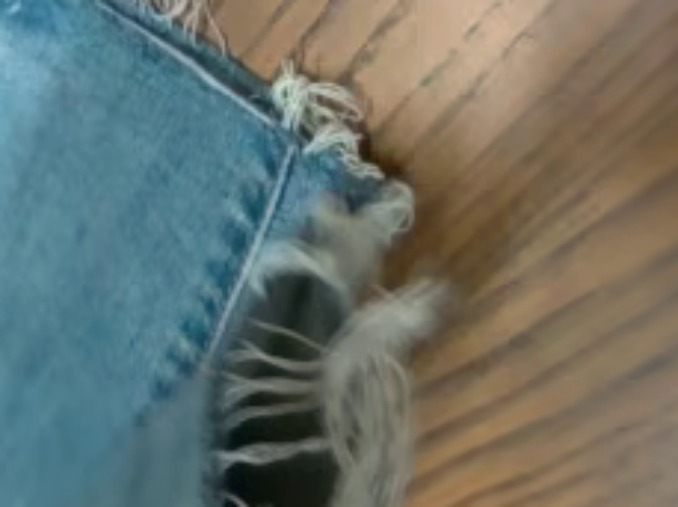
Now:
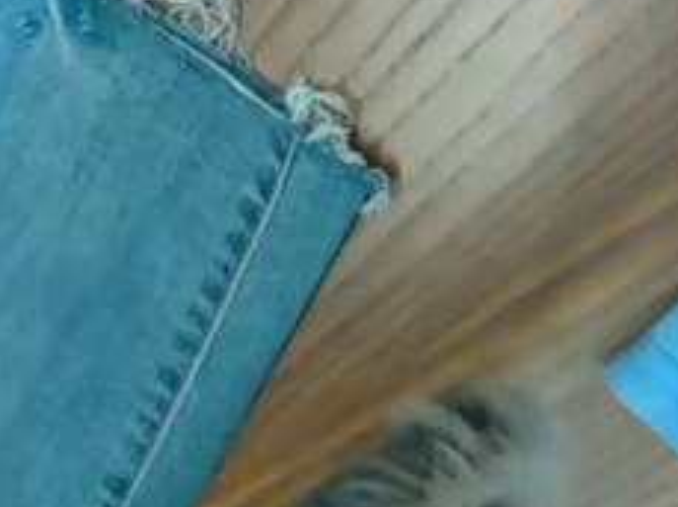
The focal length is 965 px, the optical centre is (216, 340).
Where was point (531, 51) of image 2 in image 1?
out of view
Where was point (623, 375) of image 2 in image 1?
out of view
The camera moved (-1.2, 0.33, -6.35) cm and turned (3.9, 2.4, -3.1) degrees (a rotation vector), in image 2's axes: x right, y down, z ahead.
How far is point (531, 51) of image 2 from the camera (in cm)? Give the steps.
Same point in image 1: out of view, so can't triangulate
Depth by eye ≈ 22.3 cm
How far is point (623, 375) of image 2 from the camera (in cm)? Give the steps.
Same point in image 1: out of view, so can't triangulate
Depth by eye ≈ 23.8 cm
